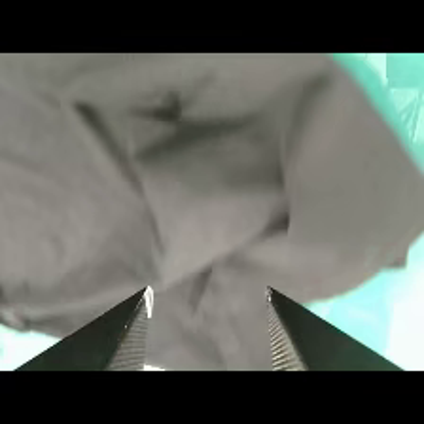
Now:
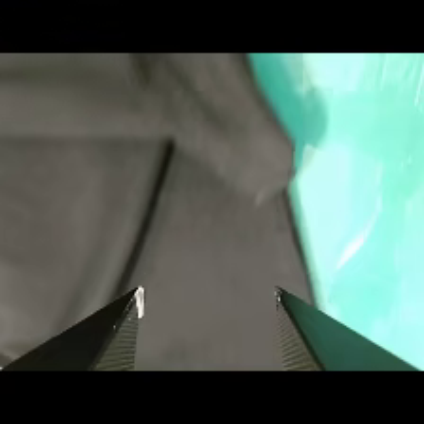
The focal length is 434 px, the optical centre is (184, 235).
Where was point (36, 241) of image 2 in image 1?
[107, 273]
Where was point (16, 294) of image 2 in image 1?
[66, 312]
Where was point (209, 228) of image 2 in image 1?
hidden
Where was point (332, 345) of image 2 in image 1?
on the gripper
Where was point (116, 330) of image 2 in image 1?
on the gripper
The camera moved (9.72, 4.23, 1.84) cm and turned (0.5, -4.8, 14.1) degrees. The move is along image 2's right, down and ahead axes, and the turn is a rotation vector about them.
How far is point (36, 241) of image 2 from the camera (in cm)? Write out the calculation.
In image 1: (107, 273)
Lens distortion: small
Without the rotation = (107, 273) rotated by (-0.5, 4.8, -14.1) degrees = (155, 289)
Shift in x = 155 - 36 = 119 px
Pixels from centre = 155 - 184 = -29 px
Depth = (focal length × move right - pixels from centre × move ahead) / shift = (434 × 9.72 - (-29) × 1.84) / 119 = (4218.48 - (-53.36)) / 119 = 4271.84 / 119 = 35.9 cm
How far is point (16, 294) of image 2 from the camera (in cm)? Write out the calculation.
In image 1: (66, 312)
Lens distortion: small
Without the rotation = (66, 312) rotated by (-0.5, 4.8, -14.1) degrees = (126, 336)
Shift in x = 126 - 16 = 110 px
Pixels from centre = 126 - 184 = -58 px
Depth = (focal length × move right - pixels from centre × move ahead) / shift = (434 × 9.72 - (-58) × 1.84) / 110 = (4218.48 - (-106.72)) / 110 = 4325.2 / 110 = 39.3 cm
